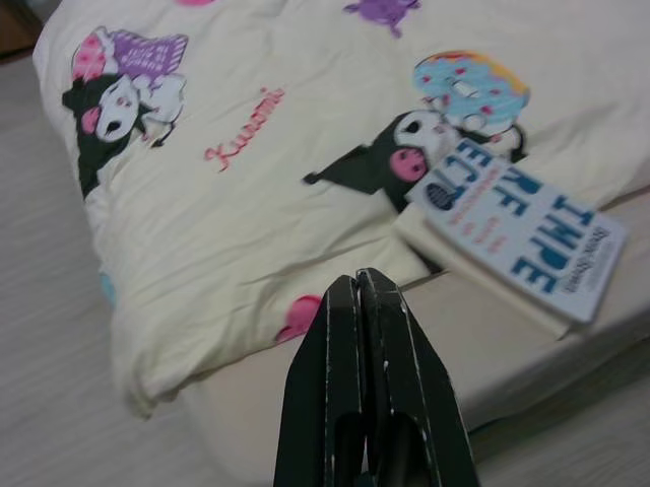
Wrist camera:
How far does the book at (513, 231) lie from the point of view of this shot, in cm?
42 centimetres
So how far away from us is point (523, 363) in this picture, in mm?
403 millimetres
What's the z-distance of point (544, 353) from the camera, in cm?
40 centimetres
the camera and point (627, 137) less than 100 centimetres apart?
Yes
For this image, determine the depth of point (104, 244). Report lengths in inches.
21 inches
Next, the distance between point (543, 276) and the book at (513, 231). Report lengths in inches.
2 inches
